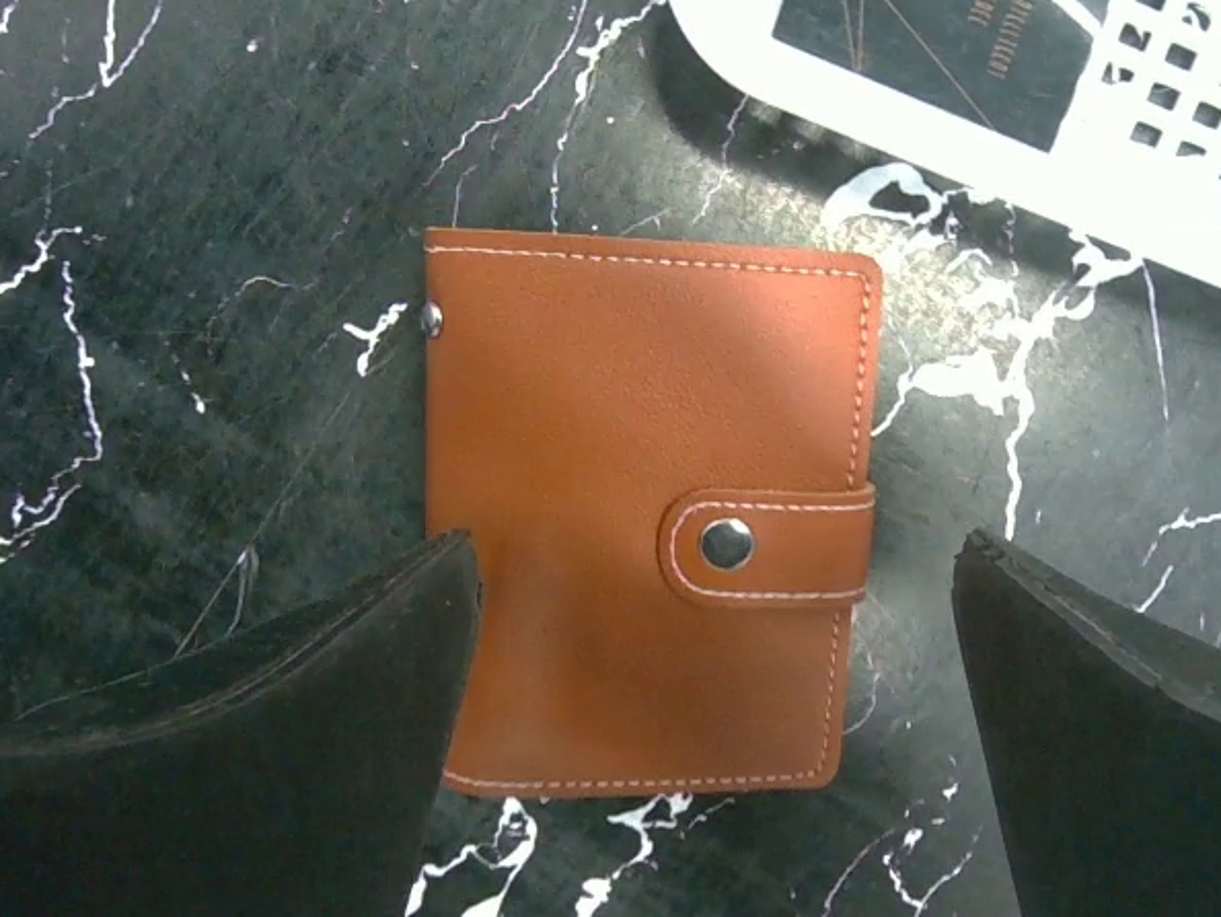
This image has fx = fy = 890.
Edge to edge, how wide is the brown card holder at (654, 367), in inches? 3.2 inches.
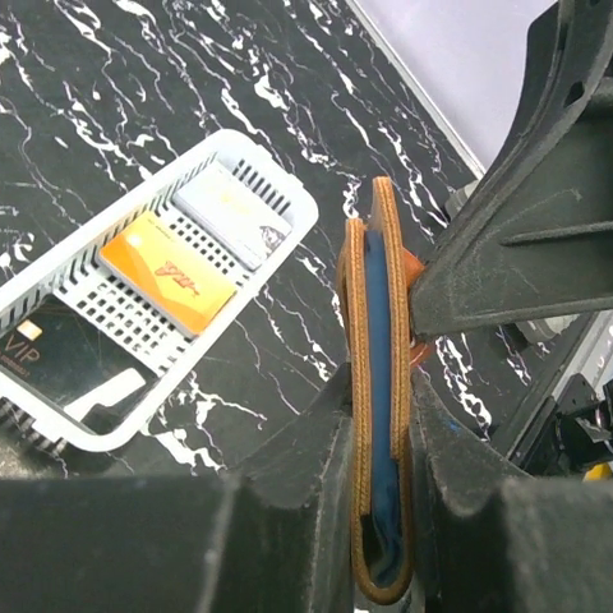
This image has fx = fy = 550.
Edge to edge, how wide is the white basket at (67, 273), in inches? 4.4 inches.
